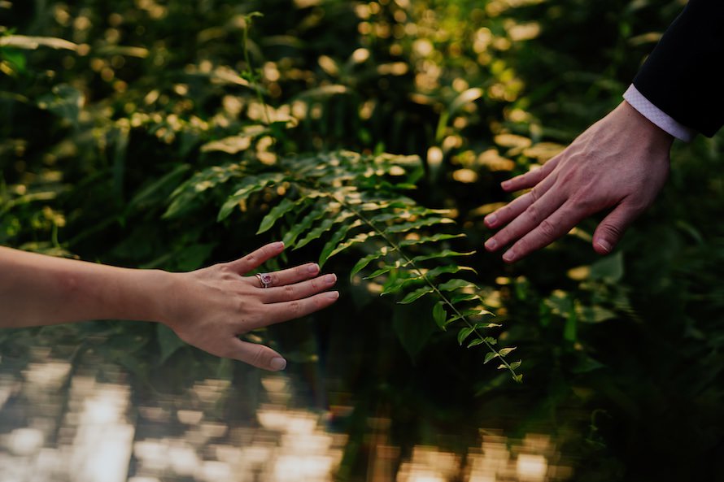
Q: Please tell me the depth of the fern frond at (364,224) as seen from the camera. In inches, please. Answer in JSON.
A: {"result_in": 39.3}
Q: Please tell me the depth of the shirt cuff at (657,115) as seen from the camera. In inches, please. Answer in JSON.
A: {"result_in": 36.3}
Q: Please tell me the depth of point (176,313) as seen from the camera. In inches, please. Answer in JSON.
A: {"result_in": 33.8}
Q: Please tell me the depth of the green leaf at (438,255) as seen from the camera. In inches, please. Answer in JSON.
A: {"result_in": 33.7}
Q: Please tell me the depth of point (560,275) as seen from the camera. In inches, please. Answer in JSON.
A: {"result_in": 45.1}
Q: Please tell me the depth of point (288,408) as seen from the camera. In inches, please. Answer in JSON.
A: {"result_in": 35.0}
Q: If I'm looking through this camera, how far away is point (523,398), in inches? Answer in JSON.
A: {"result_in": 36.6}
